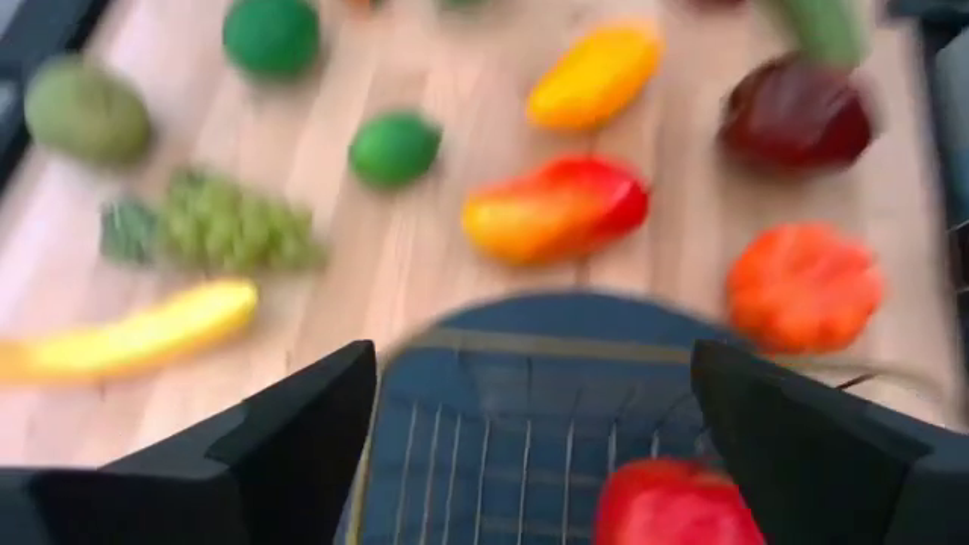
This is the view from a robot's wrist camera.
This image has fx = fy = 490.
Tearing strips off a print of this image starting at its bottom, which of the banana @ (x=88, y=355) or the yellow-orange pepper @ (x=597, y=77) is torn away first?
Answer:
The banana.
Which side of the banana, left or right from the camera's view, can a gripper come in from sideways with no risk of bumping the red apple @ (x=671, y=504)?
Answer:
Left.
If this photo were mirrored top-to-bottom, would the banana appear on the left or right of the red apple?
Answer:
Left.
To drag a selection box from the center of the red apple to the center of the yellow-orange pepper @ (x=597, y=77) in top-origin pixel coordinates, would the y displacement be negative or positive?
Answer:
Negative.
